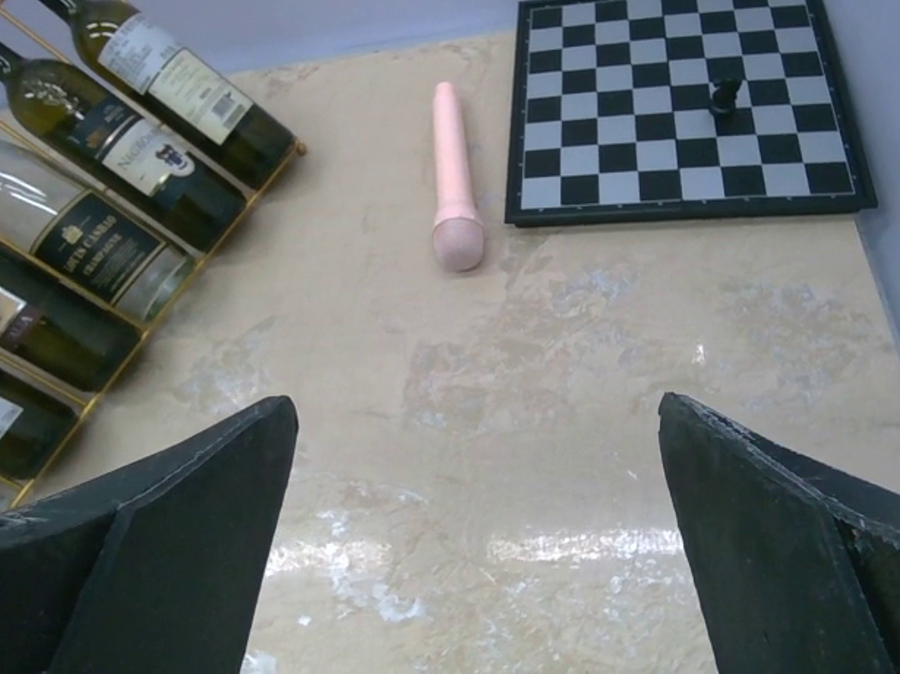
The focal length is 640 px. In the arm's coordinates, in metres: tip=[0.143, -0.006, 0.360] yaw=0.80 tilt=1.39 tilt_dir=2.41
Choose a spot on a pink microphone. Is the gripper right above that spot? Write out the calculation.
Pink microphone: at (455, 224)
Spot straight below the gripper: (576, 638)
Offset right in the picture ≈ -0.074 m
Offset up in the picture ≈ 0.324 m
Picture right, in the arm's axes = (cos(yaw), sin(yaw)) = (cos(0.80), sin(0.80)) = (0.697, 0.717)
Picture up, in the arm's axes = (-sin(yaw), cos(yaw)) = (-0.717, 0.697)
Move = offset right · picture right + offset up · picture up = -0.074 · (0.697, 0.717) + 0.324 · (-0.717, 0.697) = (-0.284, 0.173) m
Target = tip + move = (0.143, -0.006) + (-0.284, 0.173) = (-0.141, 0.167) m
Length of the move = √((-0.284)² + 0.173²) = 0.333 m
Lined up (within 0.02 m)? 0.333 ≥ 0.02, so no
